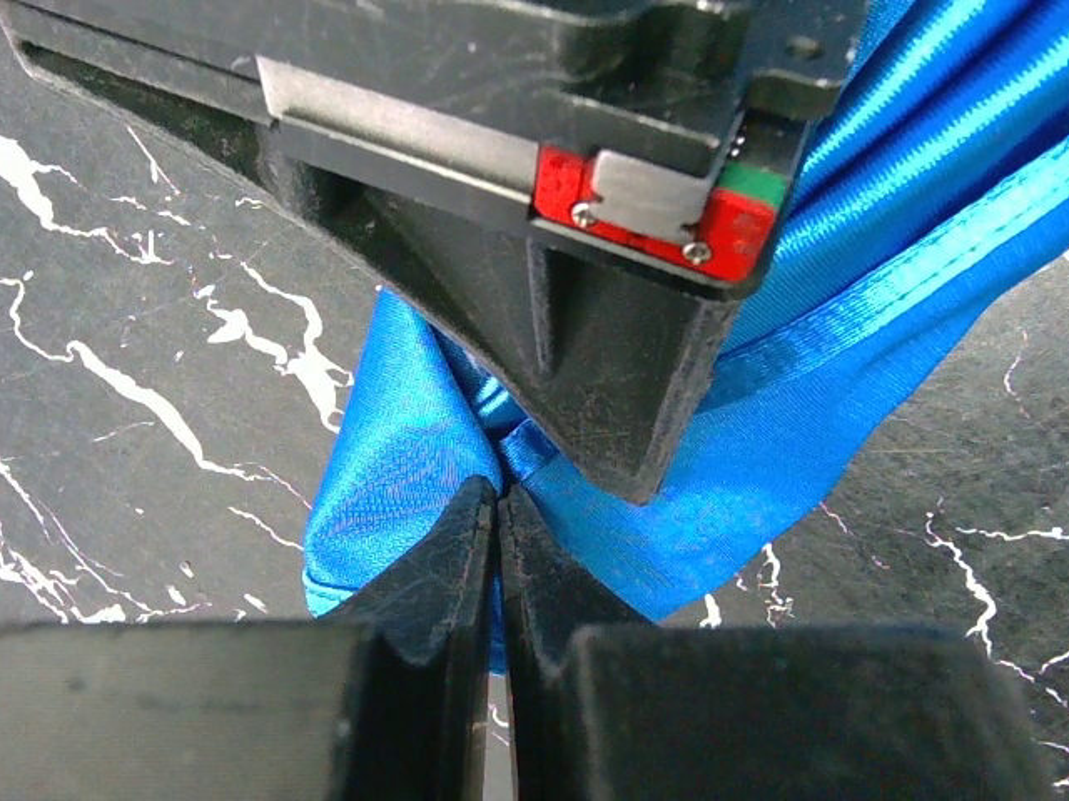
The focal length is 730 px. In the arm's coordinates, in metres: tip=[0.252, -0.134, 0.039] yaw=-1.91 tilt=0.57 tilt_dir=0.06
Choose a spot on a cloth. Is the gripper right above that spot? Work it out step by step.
Cloth: at (1028, 107)
Going straight down, the gripper lands at: (523, 443)
Error right in the picture ≈ 0.081 m
Error up in the picture ≈ 0.073 m
Picture right, in the arm's axes = (cos(yaw), sin(yaw)) = (cos(-1.91), sin(-1.91)) = (-0.333, -0.943)
Picture up, in the arm's axes = (-sin(yaw), cos(yaw)) = (0.943, -0.333)
Move = error right * picture right + error up * picture up = 0.081 * (-0.333, -0.943) + 0.073 * (0.943, -0.333) = (0.042, -0.101) m
Target = tip + move = (0.252, -0.134) + (0.042, -0.101) = (0.294, -0.235) m
Length of the move = sqrt(0.042^2 + (-0.101)^2) = 0.109 m
Lined up (within 0.02 m)? 0.109 >= 0.02, so no
